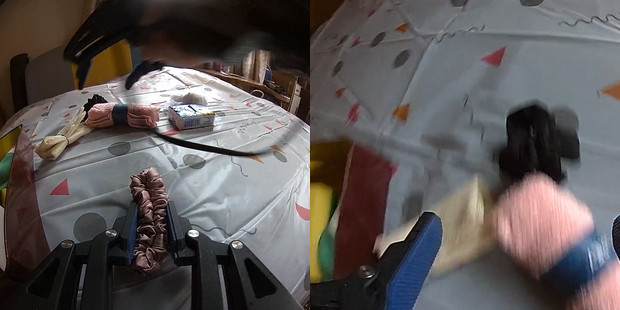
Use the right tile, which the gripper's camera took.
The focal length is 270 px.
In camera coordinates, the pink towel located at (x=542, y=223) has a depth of 14.4 cm.
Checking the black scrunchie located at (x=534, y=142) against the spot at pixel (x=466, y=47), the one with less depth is the black scrunchie located at (x=534, y=142).
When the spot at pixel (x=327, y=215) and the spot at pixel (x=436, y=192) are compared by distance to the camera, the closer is the spot at pixel (x=436, y=192).
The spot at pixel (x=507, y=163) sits 17.0 cm from the camera.
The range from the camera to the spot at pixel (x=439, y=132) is 25.0 cm.
